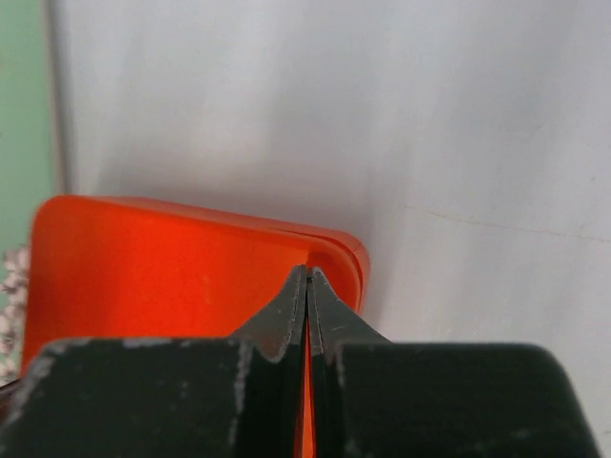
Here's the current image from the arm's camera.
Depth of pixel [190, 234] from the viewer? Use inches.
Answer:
7.0 in
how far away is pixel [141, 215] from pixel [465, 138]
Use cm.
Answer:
17.9 cm
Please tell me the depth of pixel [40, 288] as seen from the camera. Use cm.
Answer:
20.3 cm
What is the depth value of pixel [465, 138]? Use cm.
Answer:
21.0 cm
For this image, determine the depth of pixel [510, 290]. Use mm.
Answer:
208 mm
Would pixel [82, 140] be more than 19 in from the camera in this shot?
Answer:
No
